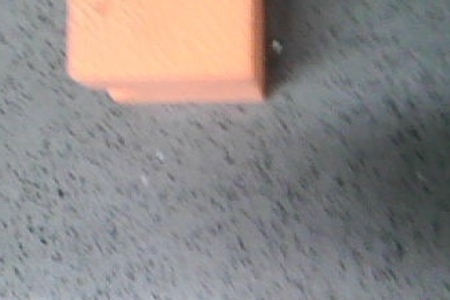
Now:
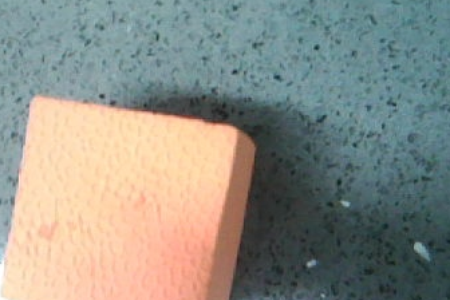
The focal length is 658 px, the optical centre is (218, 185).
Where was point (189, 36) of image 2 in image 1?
out of view
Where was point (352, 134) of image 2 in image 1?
out of view
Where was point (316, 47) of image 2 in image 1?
out of view
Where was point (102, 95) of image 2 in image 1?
out of view
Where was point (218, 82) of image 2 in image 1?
out of view
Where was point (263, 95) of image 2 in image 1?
out of view
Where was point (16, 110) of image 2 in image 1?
out of view
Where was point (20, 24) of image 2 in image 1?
out of view
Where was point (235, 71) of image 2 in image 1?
out of view
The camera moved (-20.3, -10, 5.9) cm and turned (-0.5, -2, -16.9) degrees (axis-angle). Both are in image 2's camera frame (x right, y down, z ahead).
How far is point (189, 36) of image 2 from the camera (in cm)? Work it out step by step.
In image 1: out of view, so can't triangulate
Depth by eye ~ 24.6 cm
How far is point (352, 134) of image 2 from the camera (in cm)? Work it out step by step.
In image 1: out of view, so can't triangulate
Depth by eye ~ 23.5 cm
